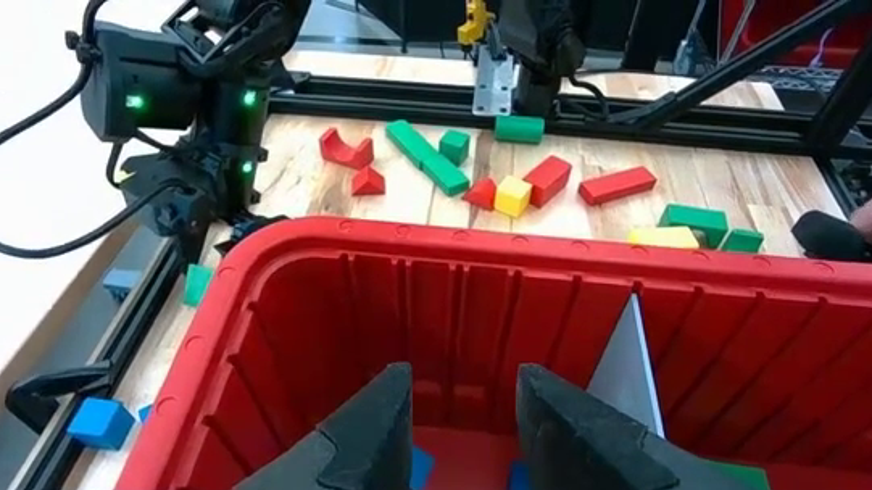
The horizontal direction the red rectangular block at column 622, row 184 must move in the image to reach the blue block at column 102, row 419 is left.
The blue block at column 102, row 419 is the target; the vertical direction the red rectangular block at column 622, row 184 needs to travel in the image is down.
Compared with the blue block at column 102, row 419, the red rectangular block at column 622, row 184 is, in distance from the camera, farther.
